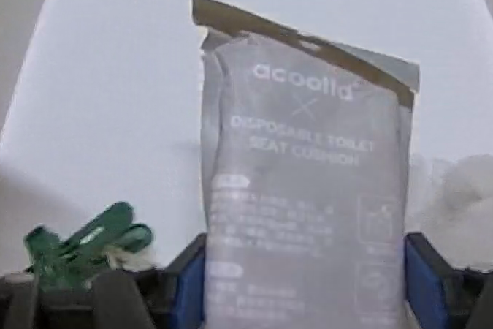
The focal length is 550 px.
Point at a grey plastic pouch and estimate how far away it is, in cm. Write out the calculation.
Pixel: (304, 119)
Edges: (204, 196), (406, 196)
Span in the image = 406 - 204 = 202 px
Actual span ≈ 5.0 cm
Distance from the camera = focal length · actual span / span in the image = 550 · 5.0 / 202 = 13.6 cm
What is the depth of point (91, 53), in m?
0.263
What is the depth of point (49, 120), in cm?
23.6
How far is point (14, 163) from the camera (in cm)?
22.1
